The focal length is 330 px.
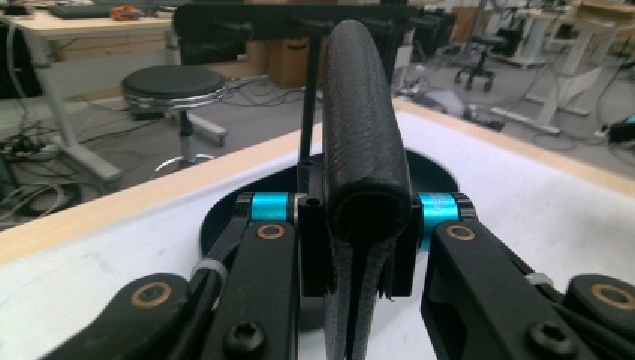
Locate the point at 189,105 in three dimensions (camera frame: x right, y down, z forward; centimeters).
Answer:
(-38.3, -22.2, 96.8)

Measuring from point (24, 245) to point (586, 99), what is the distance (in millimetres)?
3936

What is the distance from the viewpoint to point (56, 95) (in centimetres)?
135.5

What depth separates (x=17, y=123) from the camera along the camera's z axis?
1552 mm

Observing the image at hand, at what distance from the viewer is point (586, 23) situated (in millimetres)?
2350

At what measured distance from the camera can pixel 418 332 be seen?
0.795 feet

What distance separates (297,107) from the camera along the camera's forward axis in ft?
7.657

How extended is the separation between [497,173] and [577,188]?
0.105 meters

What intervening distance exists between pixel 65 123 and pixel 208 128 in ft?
2.096

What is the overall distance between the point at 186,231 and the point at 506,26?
4.511m

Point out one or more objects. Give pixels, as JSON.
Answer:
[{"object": "wallet", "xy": [363, 135]}, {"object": "tray", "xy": [226, 215]}]

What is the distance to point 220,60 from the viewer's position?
2574 millimetres

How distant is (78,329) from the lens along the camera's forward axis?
0.222 meters

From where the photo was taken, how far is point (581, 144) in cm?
230.3

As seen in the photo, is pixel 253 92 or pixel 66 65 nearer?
pixel 66 65

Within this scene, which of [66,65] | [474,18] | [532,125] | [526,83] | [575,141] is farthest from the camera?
[474,18]

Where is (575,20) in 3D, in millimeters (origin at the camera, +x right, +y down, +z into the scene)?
(1910, -1181, 2387)

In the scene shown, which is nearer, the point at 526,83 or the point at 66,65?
the point at 66,65
